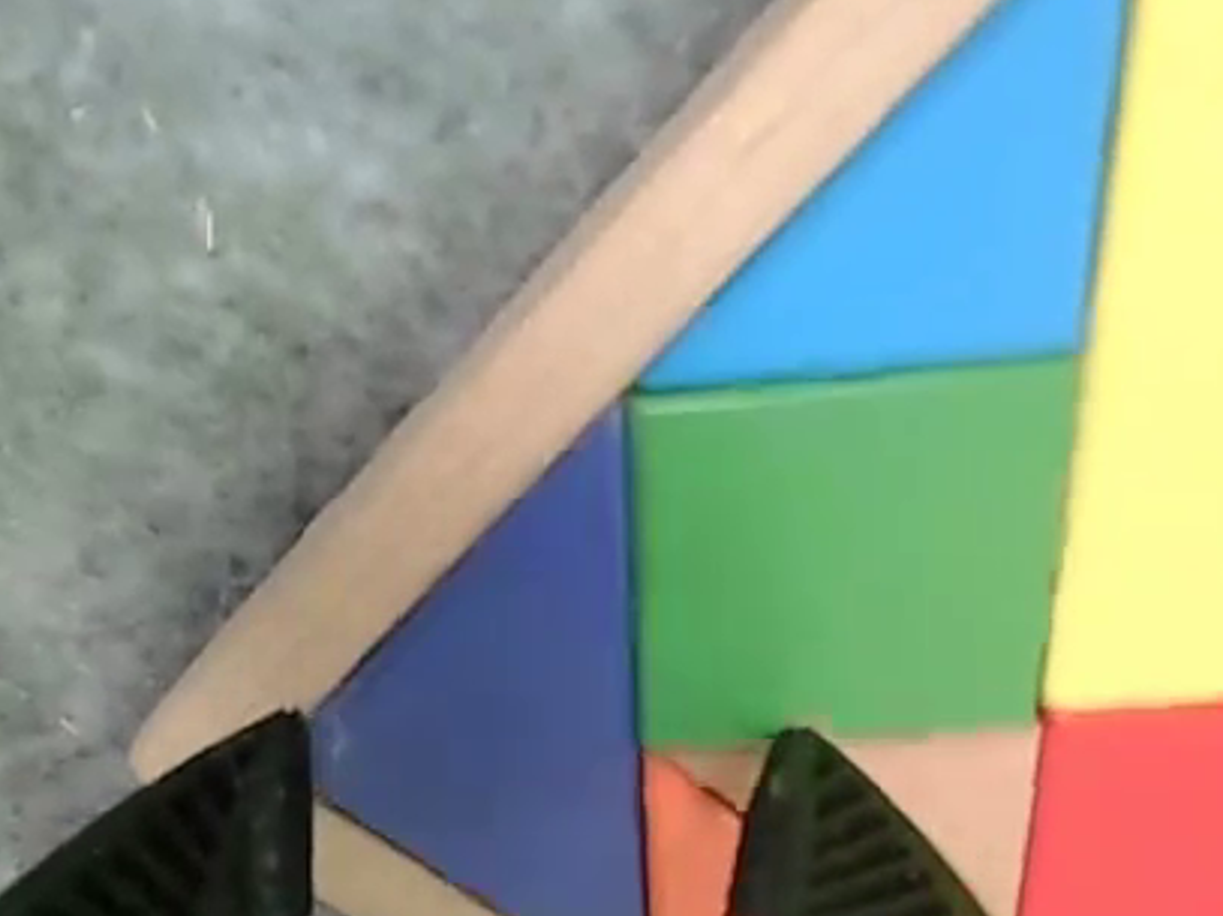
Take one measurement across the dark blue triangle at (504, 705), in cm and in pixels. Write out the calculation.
Actual span ≈ 3.1 cm
Opposite edges: (323, 711), (633, 701)
Span in the image = √((633 − 323)² + (711 − 701)²) = 310 px
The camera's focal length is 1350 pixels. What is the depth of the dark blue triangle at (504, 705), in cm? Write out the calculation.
Distance from the camera = focal length × actual span / span in the image = 1350 × 3.1 / 310 = 13.5 cm
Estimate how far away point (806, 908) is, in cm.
10.2
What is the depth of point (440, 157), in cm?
11.5
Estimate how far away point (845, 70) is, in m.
0.107
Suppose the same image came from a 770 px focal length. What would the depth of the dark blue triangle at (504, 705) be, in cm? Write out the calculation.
Distance from the camera = focal length × actual span / span in the image = 770 × 3.1 / 310 = 7.7 cm
